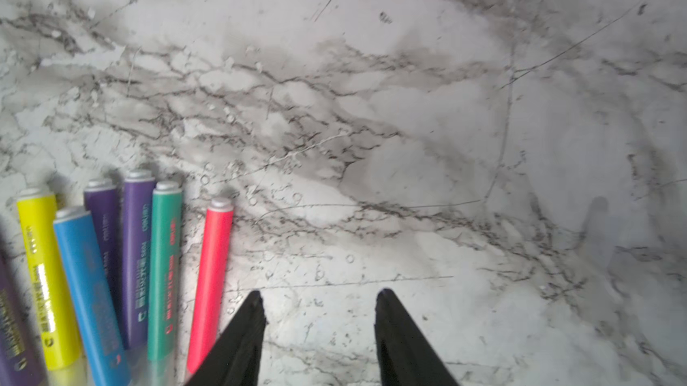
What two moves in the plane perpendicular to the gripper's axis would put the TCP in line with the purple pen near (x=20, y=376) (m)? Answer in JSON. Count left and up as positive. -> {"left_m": 0.180, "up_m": -0.095}
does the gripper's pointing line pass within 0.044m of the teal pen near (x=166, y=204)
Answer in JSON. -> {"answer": false}
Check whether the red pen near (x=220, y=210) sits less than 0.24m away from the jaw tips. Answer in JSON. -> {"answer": true}
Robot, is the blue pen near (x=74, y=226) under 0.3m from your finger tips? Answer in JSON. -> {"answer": true}
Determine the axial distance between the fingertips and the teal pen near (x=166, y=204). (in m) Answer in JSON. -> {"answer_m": 0.069}
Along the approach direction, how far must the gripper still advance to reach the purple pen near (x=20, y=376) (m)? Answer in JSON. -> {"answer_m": 0.025}
